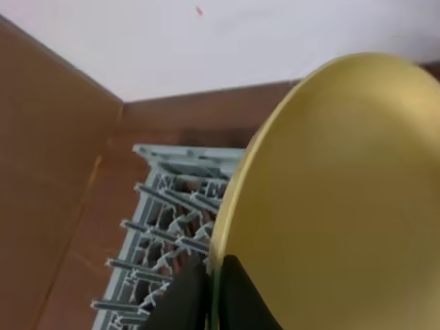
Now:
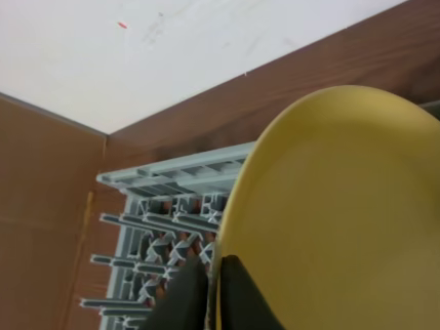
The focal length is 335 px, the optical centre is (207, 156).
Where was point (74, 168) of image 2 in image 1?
[88, 129]
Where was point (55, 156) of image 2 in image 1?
[73, 114]
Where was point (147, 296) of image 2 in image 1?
[164, 266]
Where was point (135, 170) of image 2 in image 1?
[185, 150]
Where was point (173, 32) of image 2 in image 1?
[244, 30]
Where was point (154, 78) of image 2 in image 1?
[201, 64]
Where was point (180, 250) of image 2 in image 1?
[207, 229]
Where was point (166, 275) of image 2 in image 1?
[187, 249]
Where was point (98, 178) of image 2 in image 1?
[135, 148]
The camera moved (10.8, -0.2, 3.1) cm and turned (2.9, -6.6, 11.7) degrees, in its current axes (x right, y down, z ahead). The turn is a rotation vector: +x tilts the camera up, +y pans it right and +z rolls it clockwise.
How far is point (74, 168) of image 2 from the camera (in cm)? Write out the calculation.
Match in image 1: (88, 129)
Lens distortion: small
Without the rotation = (88, 129) rotated by (-2.9, 6.6, -11.7) degrees = (129, 167)
Shift in x = 129 - 74 = 55 px
Pixels from centre = 129 - 207 = -78 px
Depth = (focal length * move right - pixels from centre * move ahead) / shift = (335 * 10.8 - (-78) * 3.1) / 55 = (3618 - (-241.8)) / 55 = 3859.8 / 55 = 70.2 cm
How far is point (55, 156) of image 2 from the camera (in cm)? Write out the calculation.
Match in image 1: (73, 114)
Lens distortion: small
Without the rotation = (73, 114) rotated by (-2.9, 6.6, -11.7) degrees = (112, 155)
Shift in x = 112 - 55 = 57 px
Pixels from centre = 112 - 207 = -95 px
Depth = (focal length * move right - pixels from centre * move ahead) / shift = (335 * 10.8 - (-95) * 3.1) / 57 = (3618 - (-294.5)) / 57 = 3912.5 / 57 = 68.6 cm
